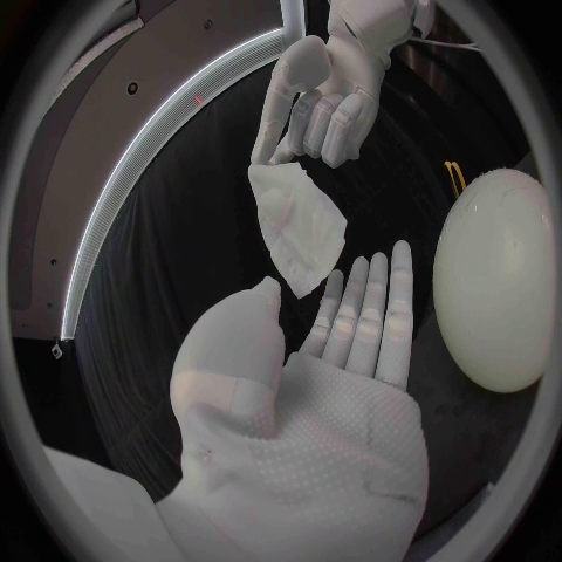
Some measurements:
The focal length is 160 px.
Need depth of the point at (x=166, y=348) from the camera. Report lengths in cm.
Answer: 65.0 cm.
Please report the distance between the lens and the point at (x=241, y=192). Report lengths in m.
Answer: 0.676 m.
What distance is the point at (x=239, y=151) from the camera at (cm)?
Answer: 71.8 cm.
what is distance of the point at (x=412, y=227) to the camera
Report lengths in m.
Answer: 0.516 m.
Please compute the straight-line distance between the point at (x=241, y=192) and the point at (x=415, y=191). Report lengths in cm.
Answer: 78.7 cm.
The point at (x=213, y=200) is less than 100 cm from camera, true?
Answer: Yes.
